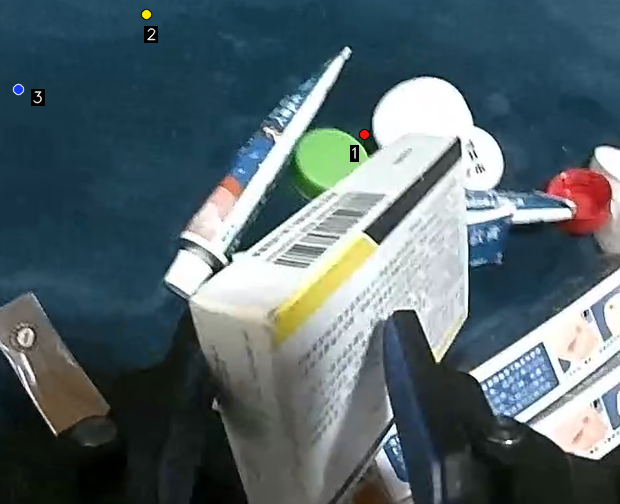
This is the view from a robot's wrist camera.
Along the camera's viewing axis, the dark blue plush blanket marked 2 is 239mm out.
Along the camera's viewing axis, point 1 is 234mm out.
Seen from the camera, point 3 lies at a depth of 206mm.
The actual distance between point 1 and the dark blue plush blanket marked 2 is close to 117mm.
